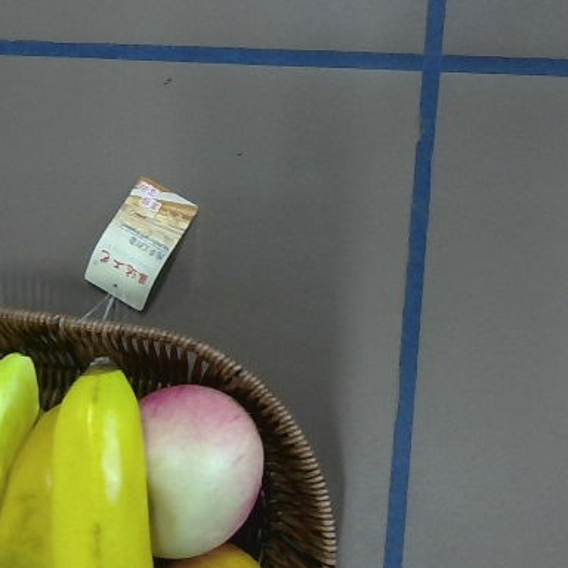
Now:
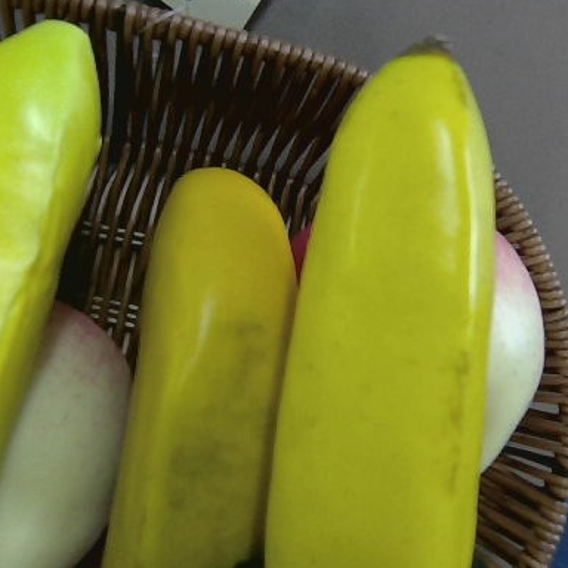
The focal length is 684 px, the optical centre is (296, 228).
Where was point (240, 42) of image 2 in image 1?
[115, 329]
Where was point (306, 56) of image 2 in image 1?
[150, 333]
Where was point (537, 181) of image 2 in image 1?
[340, 373]
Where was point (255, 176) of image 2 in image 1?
[157, 387]
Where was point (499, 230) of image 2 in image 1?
[272, 422]
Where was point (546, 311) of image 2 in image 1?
[304, 471]
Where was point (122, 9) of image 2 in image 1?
[57, 321]
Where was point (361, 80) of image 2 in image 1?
[180, 344]
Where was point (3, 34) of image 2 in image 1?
[12, 332]
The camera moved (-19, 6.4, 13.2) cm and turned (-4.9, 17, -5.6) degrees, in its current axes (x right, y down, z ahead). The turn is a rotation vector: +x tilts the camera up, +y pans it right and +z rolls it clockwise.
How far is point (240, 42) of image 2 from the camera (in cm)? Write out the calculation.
Match in image 1: (115, 329)
Lens distortion: small
With the camera's turn undone = (115, 329) rotated by (4.9, -17, 5.6) degrees = (-133, 248)
Disparity in x = -133 - 240 = -373 px
Pixels from centre = -133 - 296 = -429 px
Depth = (focal length * move right - pixels from centre * move ahead) / disparity = (684 * (-19) - (-429) * 13.2) / (-373) = (-12996 - (-5662.8)) / (-373) = -7333.2 / (-373) = 19.7 cm
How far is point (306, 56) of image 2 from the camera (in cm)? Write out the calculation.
Match in image 1: (150, 333)
Lens distortion: small
With the camera's turn undone = (150, 333) rotated by (4.9, -17, 5.6) degrees = (-89, 255)
Disparity in x = -89 - 306 = -395 px
Pixels from centre = -89 - 296 = -385 px
Depth = (focal length * move right - pixels from centre * move ahead) / disparity = (684 * (-19) - (-385) * 13.2) / (-395) = (-12996 - (-5082)) / (-395) = -7914 / (-395) = 20.0 cm
